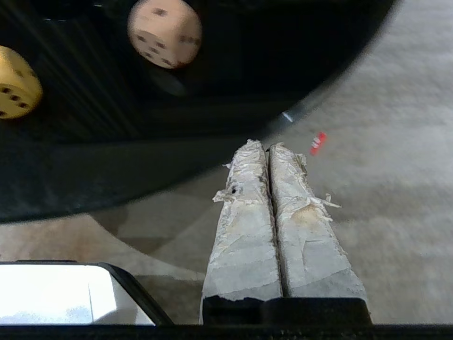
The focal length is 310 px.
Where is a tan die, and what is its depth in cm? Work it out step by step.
Pixel: (164, 22)
Edges: (128, 34), (201, 34)
Apparent size = 201 - 128 = 73 px
True size ≈ 6.8 cm
Depth = focal length · true size / apparent size = 310 · 6.8 / 73 = 28.9 cm
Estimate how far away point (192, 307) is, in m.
0.630
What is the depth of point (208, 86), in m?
0.303
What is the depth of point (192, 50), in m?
0.304
